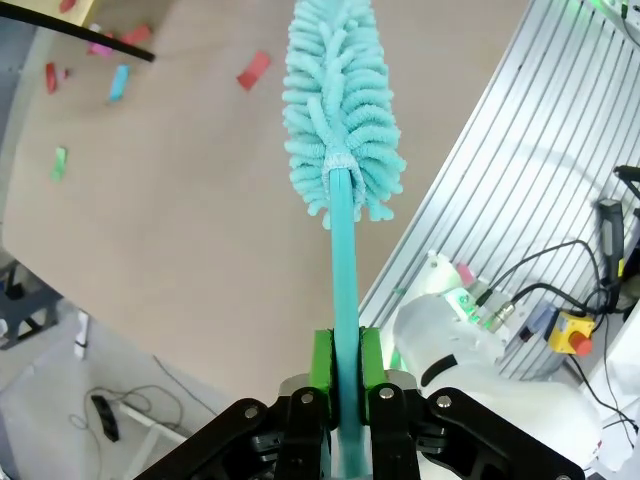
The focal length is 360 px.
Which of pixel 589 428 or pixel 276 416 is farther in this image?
pixel 589 428

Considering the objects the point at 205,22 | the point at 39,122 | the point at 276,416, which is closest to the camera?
the point at 276,416

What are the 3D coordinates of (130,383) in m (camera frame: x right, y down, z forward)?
(-1.006, 0.710, 1.601)

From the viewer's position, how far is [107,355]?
156.0cm

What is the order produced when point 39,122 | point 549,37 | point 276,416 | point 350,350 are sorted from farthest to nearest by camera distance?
point 549,37
point 39,122
point 350,350
point 276,416

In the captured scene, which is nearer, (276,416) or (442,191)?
(276,416)

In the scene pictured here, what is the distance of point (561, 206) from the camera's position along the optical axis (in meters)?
0.558

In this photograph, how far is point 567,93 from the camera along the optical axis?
503 millimetres

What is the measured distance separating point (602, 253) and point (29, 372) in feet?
6.339

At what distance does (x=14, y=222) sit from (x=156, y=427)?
5.255 ft

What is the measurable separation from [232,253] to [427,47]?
1.161ft

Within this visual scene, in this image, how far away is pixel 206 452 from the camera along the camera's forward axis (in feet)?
0.275

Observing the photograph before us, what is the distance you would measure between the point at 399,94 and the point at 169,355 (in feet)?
1.605

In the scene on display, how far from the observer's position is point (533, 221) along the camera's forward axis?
1.866ft

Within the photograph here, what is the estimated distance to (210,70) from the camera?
39.3cm

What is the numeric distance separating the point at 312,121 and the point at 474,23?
1.160 ft

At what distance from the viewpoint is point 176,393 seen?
5.224 feet

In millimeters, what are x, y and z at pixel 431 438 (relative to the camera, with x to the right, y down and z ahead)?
(32, 58, 95)

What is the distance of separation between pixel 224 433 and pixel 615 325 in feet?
2.732

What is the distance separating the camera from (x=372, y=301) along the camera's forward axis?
62.5cm

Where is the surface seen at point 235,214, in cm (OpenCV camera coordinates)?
(-11.1, -4.0, 44.3)

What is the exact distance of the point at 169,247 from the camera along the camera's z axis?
458mm
